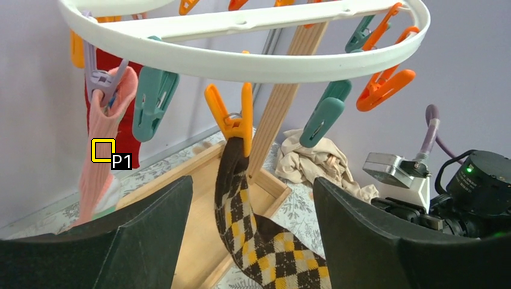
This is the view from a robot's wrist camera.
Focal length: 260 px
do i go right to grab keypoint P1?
No.
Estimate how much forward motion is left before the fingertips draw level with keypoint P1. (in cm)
About 6.7 cm along the axis.
